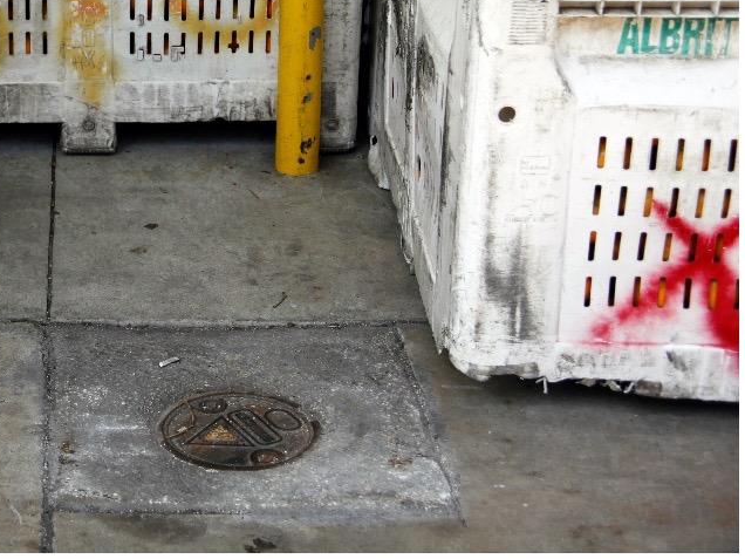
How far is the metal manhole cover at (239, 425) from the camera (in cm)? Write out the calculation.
Edges: (158, 425), (320, 433)
Real size: about 36.2 cm
Size in pixels = sqrt((320 - 158)^2 + (433 - 425)^2) = 162 px
Focal length: about 1450 px
Distance from the camera = focal length * real size / size in pixels = 1450 * 36.2 / 162 = 324.0 cm
